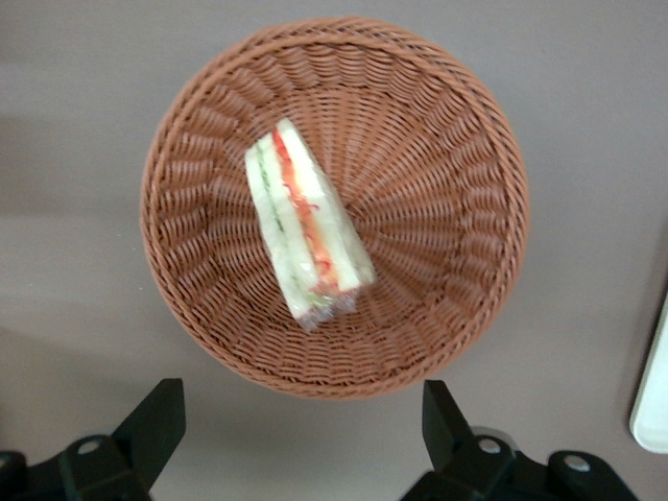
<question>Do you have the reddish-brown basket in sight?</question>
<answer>yes</answer>
